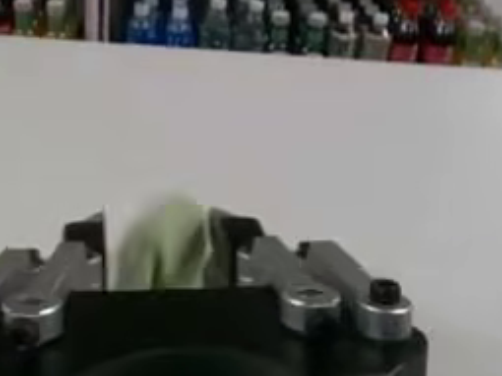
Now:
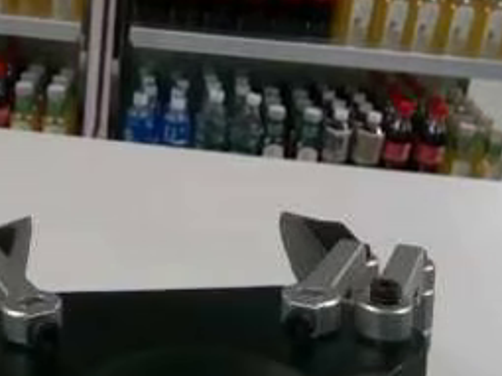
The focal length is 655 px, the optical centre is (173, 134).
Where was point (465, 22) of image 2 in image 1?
out of view
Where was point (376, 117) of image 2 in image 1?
[383, 19]
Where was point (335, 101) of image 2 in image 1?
[341, 4]
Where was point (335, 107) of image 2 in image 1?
[341, 10]
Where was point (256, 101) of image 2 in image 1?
[260, 7]
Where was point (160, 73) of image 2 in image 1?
out of view
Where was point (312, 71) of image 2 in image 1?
out of view
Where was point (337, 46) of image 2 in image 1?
out of view
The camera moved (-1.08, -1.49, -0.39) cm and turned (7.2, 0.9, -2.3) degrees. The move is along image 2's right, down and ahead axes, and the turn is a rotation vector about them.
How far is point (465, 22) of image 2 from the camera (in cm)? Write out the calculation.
Match in image 1: out of view, so can't triangulate
Estimated depth: about 137.4 cm
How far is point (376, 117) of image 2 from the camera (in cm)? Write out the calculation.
Match in image 1: (383, 19)
Lens distortion: small
With the camera's turn undone = (383, 19) rotated by (-7.2, -0.9, 2.3) degrees = (372, 111)
Disparity in y = 111 - 117 = -6 px, too small to triangulate
Estimated depth: about 143.5 cm
